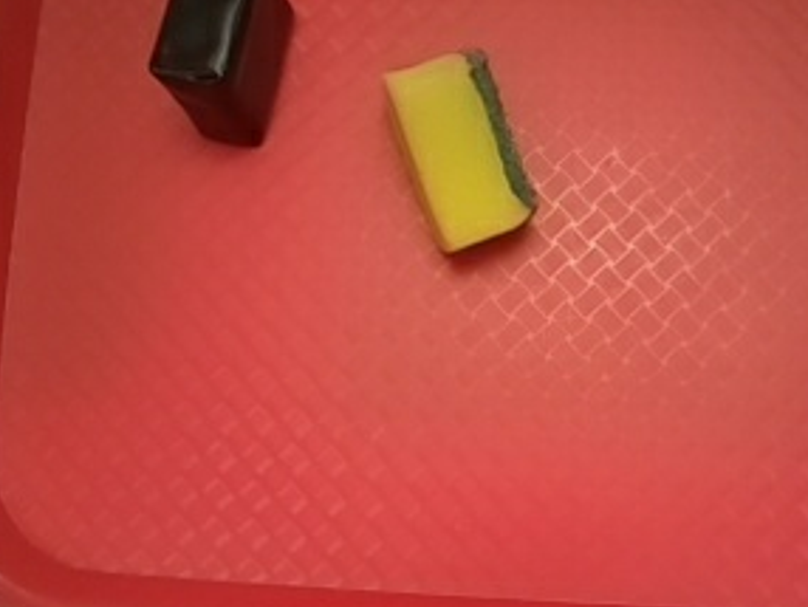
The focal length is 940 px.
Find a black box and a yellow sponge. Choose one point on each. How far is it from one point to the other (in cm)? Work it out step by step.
Black box: pixel (221, 32), depth ≈ 26.6 cm
Yellow sponge: pixel (461, 148), depth ≈ 27.0 cm
Gap across the image ≈ 7.7 cm
Depth gap = 27.0 - 26.6 = 0.4 cm
Distance = √(gap across the image² + depth gap²) = √(7.7² + 0.4²) = 7.7 cm
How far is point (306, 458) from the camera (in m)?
0.29
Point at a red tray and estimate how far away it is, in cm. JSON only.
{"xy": [600, 605], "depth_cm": 28.2}
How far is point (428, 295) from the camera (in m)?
0.29
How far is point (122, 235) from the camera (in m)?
0.30
